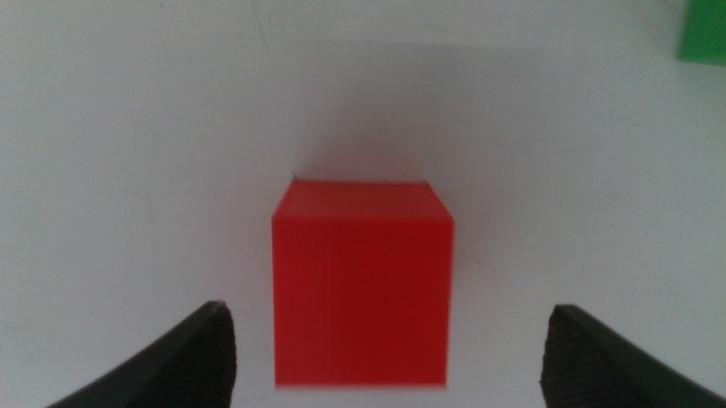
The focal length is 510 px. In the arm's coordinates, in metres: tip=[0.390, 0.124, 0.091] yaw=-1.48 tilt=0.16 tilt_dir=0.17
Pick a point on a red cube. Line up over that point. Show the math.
Red cube: at (362, 282)
Where the gripper would land: (388, 294)
Gap right in the image ≈ -0.008 m
Gap up in the image ≈ 0.004 m
Image right, in the arm's axes = (cos(yaw), sin(yaw)) = (cos(-1.48), sin(-1.48)) = (0.091, -0.996)
Image up, in the arm's axes = (-sin(yaw), cos(yaw)) = (0.996, 0.091)
Move = gap right × image right + gap up × image up = -0.008 × (0.091, -0.996) + 0.004 × (0.996, 0.091) = (0.003, 0.008) m
Goal = tip + move = (0.390, 0.124) + (0.003, 0.008) = (0.393, 0.132) m
Length of the move = √(0.003² + 0.008²) = 0.009 m
Lined up before the move (within 0.02 m)? 0.009 < 0.02, so yes
